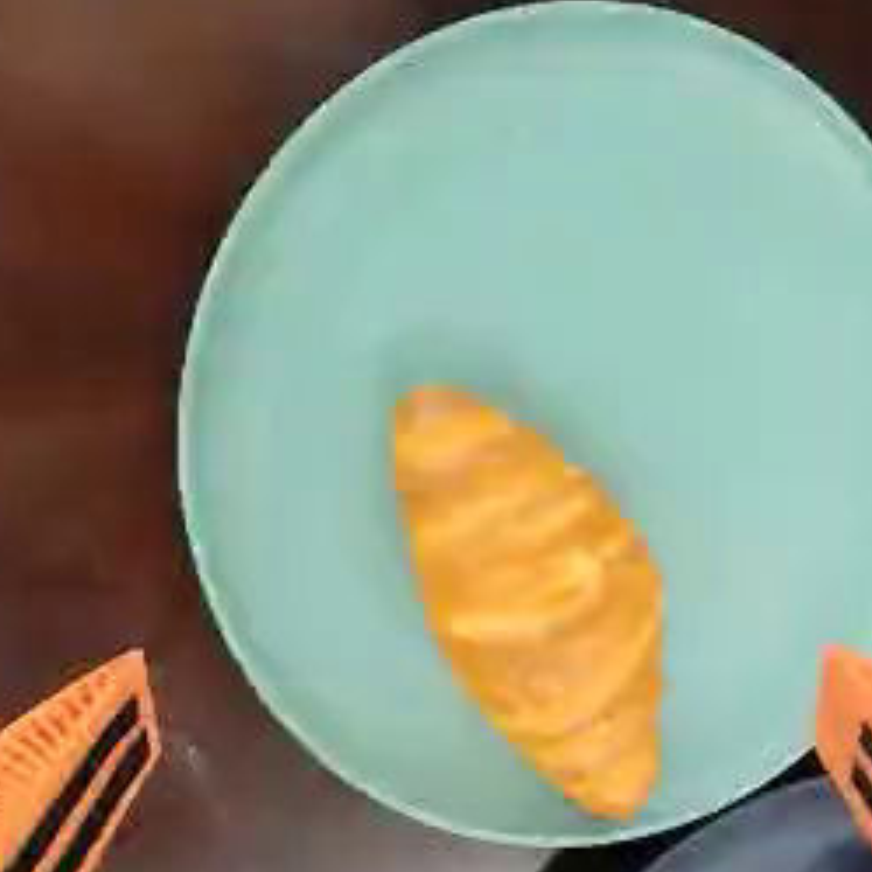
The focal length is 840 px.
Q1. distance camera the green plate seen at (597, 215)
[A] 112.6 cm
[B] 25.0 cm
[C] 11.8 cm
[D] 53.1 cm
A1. B

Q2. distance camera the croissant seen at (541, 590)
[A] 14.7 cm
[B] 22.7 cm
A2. B

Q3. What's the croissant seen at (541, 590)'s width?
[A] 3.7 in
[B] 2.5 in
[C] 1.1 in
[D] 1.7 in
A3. B

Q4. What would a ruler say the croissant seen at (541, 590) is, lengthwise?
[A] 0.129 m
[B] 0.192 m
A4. A

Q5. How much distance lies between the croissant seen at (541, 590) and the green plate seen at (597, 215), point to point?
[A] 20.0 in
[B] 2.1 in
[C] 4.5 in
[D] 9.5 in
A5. C

